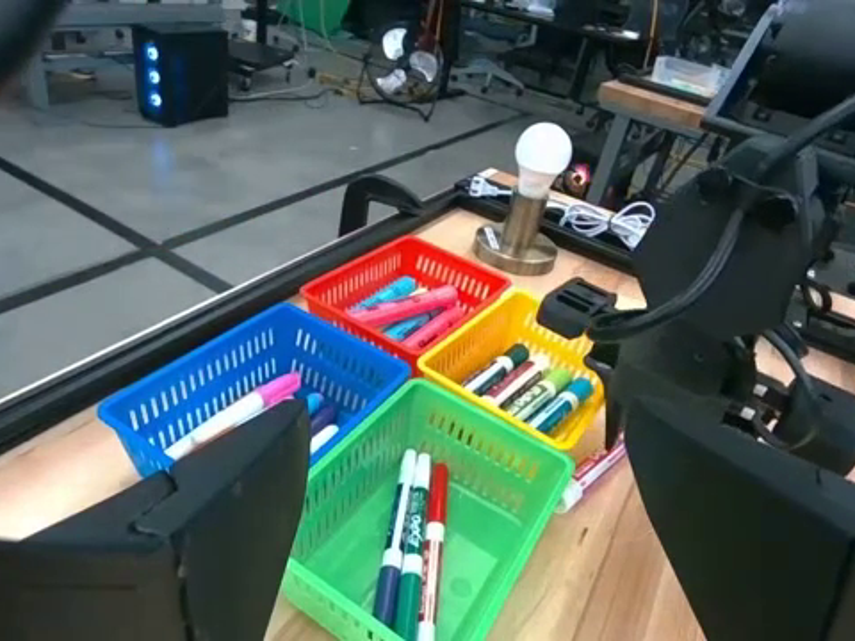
Sweeping sideways from the photo's centre, which direction gets you to the edge without ever passing the blue basket at [285, 340], left or right?
Answer: Right.
Relative to the blue basket at [285, 340], is steering to the left a move toward or away from it?
Answer: Toward.
